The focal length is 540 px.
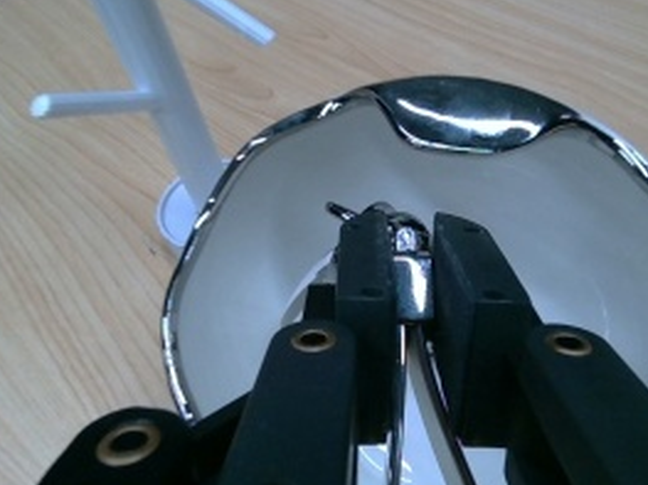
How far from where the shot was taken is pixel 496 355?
3.05 inches

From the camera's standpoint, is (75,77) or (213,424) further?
(75,77)

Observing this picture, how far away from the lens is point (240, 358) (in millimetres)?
159

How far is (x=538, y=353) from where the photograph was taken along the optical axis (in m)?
0.07

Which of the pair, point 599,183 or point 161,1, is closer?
point 599,183

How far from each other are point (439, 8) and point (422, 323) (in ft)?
1.04

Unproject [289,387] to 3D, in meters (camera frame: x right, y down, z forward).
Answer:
(-0.004, 0.017, 0.064)

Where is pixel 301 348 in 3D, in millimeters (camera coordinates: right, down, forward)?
(-3, 14, 72)

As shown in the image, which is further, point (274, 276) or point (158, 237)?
point (158, 237)

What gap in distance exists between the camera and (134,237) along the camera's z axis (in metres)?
0.28

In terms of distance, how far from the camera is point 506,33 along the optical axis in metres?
0.33

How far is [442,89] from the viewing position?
127mm

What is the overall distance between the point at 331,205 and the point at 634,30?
0.26 m

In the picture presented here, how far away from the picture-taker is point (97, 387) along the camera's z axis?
0.758 feet

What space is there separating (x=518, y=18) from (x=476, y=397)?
324mm

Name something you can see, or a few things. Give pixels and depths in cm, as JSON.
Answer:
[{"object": "chrome-rimmed white bowl", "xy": [585, 210], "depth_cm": 13.9}, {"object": "white pegged stand", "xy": [151, 82], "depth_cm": 19.8}]

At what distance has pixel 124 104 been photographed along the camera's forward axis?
19.0 cm

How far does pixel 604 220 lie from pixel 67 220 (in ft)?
0.85
